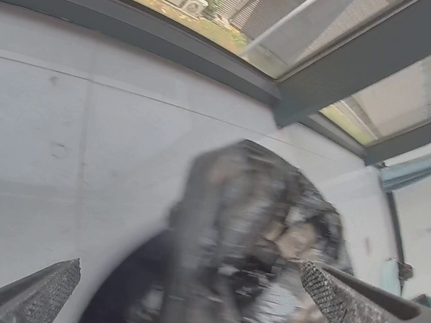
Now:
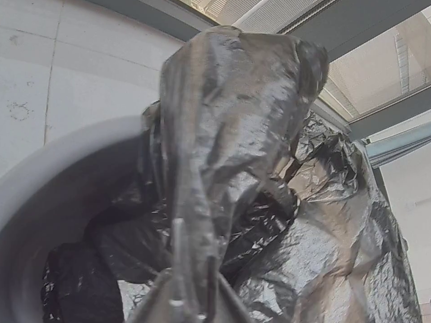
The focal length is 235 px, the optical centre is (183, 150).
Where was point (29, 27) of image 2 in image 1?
[66, 68]
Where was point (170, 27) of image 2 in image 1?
[195, 64]
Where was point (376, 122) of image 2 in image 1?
[393, 147]
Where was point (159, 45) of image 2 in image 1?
[184, 80]
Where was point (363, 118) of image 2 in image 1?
[381, 142]
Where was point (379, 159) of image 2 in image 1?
[394, 183]
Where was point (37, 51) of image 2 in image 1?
[74, 92]
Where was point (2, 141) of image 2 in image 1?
[45, 178]
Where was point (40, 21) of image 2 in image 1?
[76, 62]
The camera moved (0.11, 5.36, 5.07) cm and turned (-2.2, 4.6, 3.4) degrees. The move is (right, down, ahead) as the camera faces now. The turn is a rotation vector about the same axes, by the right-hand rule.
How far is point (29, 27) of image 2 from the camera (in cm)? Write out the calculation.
Same point in image 1: (66, 68)
Lens distortion: too large to triangulate
Depth ≈ 32.6 cm
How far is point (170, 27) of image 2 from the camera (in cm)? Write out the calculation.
Same point in image 1: (195, 64)
Lens distortion: too large to triangulate
Depth ≈ 55.2 cm
